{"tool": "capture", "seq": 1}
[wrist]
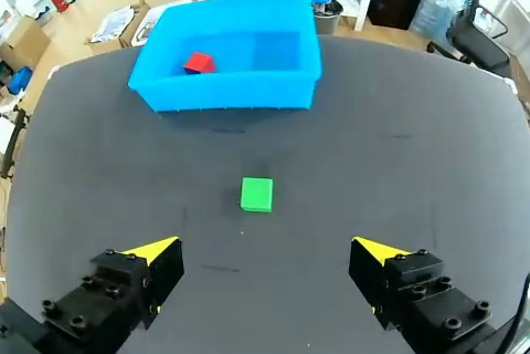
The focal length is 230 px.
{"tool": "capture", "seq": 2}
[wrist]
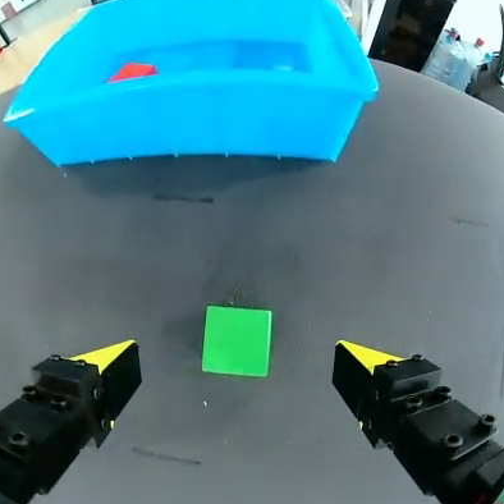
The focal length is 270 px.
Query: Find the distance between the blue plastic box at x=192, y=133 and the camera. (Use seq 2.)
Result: ~14.6 centimetres.
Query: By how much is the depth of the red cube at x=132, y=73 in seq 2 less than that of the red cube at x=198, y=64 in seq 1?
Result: 12.4 centimetres.
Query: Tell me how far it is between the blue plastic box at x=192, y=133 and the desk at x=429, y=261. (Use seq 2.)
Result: ~16.7 centimetres.
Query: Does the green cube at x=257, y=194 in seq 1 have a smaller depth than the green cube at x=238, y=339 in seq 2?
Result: No.
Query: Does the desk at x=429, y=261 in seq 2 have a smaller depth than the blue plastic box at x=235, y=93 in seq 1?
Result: Yes.
